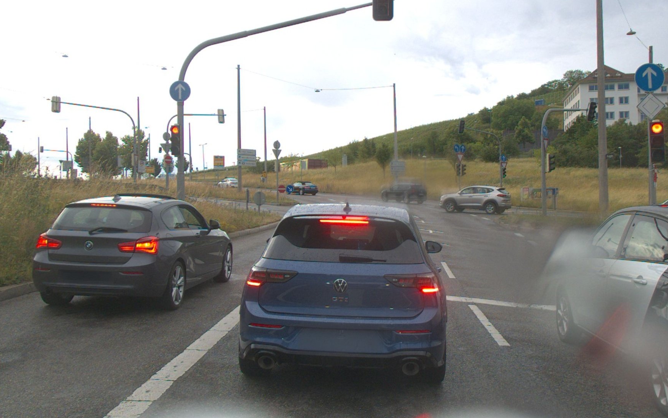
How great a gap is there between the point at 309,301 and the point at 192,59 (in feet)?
47.6

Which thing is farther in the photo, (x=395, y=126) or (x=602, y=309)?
(x=395, y=126)

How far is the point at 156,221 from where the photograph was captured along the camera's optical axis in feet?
25.5

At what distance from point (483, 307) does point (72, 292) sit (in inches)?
220

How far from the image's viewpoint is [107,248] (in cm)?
761

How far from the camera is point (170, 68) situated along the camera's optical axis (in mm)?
17777

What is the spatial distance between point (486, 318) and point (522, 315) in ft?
2.18

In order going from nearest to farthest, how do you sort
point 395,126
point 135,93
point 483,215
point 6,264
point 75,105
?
point 6,264
point 135,93
point 483,215
point 75,105
point 395,126

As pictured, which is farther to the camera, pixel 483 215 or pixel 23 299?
pixel 483 215

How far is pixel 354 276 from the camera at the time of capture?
4.67 m

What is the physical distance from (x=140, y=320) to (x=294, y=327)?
11.8 ft

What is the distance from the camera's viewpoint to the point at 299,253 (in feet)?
16.0

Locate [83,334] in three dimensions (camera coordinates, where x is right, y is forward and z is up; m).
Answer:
(-2.80, 7.00, -1.33)

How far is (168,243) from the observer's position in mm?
8023

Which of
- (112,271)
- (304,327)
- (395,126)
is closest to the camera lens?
(304,327)

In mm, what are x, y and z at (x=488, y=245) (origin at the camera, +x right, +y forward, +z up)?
(5034, 20020, -1123)

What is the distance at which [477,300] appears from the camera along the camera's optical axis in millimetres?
9702

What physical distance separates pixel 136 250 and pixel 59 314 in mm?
1237

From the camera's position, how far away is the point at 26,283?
932 centimetres

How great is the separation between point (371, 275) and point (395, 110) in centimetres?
6423

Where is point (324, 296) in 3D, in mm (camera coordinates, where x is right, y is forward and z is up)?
(-71, 4690, -633)

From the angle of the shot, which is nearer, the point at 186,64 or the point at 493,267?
the point at 493,267

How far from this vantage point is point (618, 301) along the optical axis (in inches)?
219
